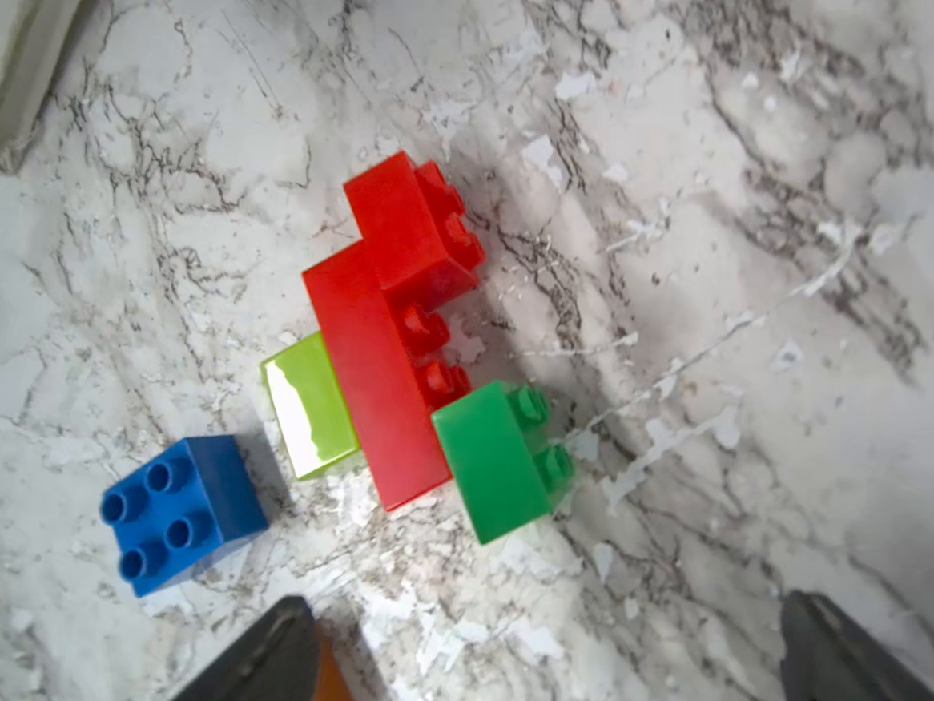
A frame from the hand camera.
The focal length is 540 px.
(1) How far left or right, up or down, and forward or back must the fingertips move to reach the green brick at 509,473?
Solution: Left: 0.7 cm / up: 0.4 cm / forward: 3.4 cm.
